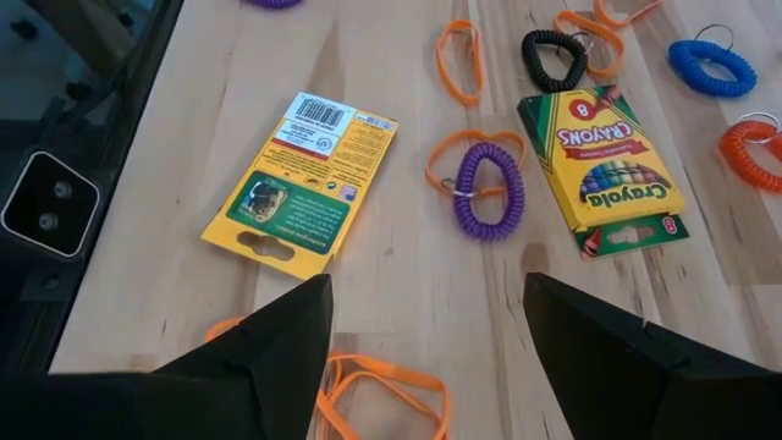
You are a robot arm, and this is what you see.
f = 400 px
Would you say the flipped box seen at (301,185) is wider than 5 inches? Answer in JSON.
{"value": false}

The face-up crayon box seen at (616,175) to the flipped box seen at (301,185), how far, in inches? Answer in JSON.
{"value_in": 7.5}

